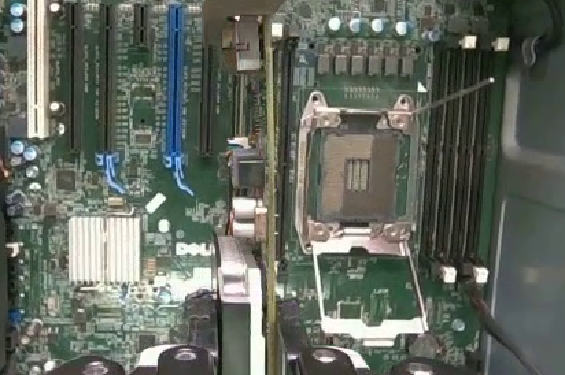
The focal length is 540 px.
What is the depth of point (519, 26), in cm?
32.8
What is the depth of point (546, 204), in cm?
29.9
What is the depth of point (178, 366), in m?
0.10
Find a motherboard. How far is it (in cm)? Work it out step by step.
Location: (135, 133)
Endpoints: (8, 151), (497, 135)
Size in the image = √((497 − 8)² + (151 − 135)²) = 489 px
Physical size ≈ 30.5 cm
Distance = focal length × physical size / size in the image = 540 × 30.5 / 489 = 33.7 cm
